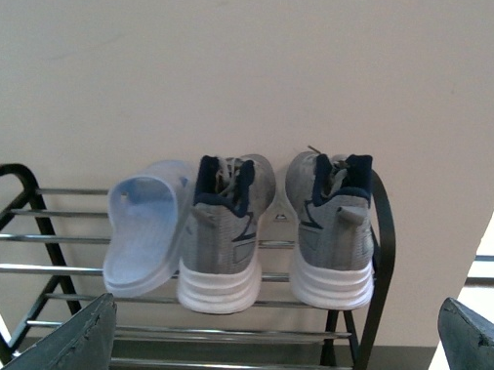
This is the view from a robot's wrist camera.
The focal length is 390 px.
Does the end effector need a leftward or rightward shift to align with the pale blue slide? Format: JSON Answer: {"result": "left"}
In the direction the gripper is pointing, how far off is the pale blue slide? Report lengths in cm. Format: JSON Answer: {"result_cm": 25.9}
